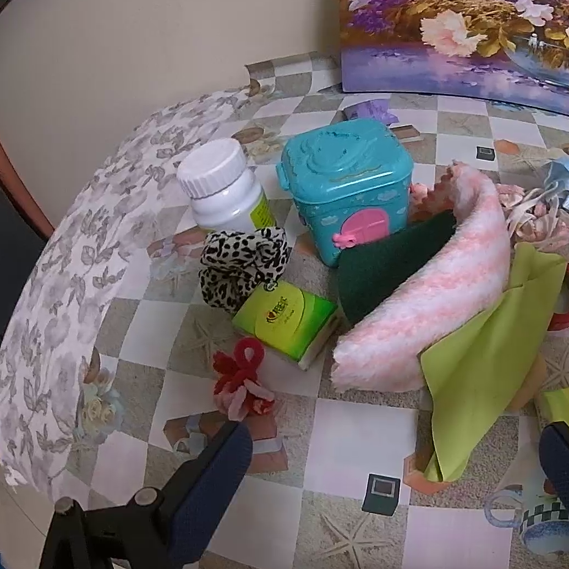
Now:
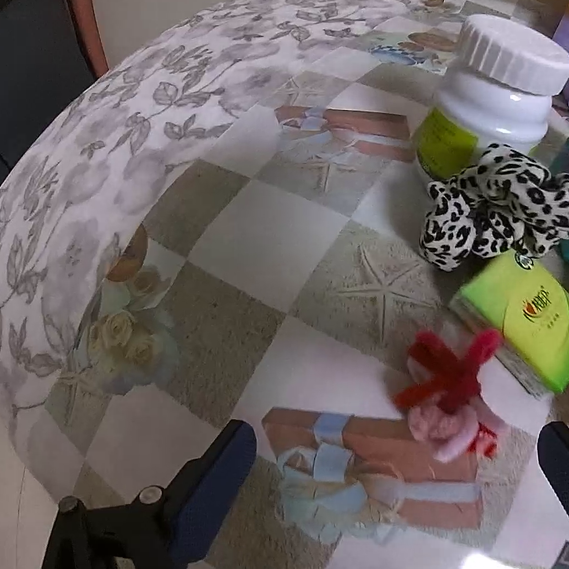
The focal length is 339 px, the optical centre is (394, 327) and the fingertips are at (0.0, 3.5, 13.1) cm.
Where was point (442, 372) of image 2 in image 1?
[226, 372]
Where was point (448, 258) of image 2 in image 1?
[226, 306]
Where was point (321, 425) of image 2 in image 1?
[189, 423]
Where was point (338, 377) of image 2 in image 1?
[191, 395]
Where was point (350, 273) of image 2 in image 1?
[191, 336]
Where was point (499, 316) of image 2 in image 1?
[252, 328]
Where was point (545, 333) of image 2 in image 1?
[282, 326]
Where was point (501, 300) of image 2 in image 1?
[252, 318]
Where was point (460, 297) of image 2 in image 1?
[234, 326]
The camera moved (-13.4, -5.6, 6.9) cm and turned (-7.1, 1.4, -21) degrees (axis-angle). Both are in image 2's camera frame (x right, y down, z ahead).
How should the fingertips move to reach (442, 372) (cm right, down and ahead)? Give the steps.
In image 1: (226, 372)
Lens distortion: too large to triangulate
Estimated depth ≈ 13.1 cm
Right of the camera = (x − centre x) × depth ÷ focal length = (442 − 394) × 13.1 ÷ 339 = 1.9 cm
Down from the camera = (y − centre y) × depth ÷ focal length = (372 − 327) × 13.1 ÷ 339 = 1.7 cm
Offset = (right, down, depth) − fingertips = (1.9, 1.7, 13.1) − (0.0, 3.5, 13.1) = (1.9, -1.8, 0.0) cm
Would closing now pinch that exact spot? maybe
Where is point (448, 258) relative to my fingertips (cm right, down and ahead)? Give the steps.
In image 1: (226, 306)
Lens distortion: too large to triangulate
Estimated depth ≈ 14.8 cm
Right of the camera = (x − centre x) × depth ÷ focal length = (448 − 394) × 14.8 ÷ 339 = 2.4 cm
Down from the camera = (y − centre y) × depth ÷ focal length = (258 − 327) × 14.8 ÷ 339 = -3.0 cm
Offset = (right, down, depth) − fingertips = (2.4, -3.0, 14.8) − (0.0, 3.5, 13.1) = (2.4, -6.5, 1.7) cm
Would closing now pinch that exact spot? no
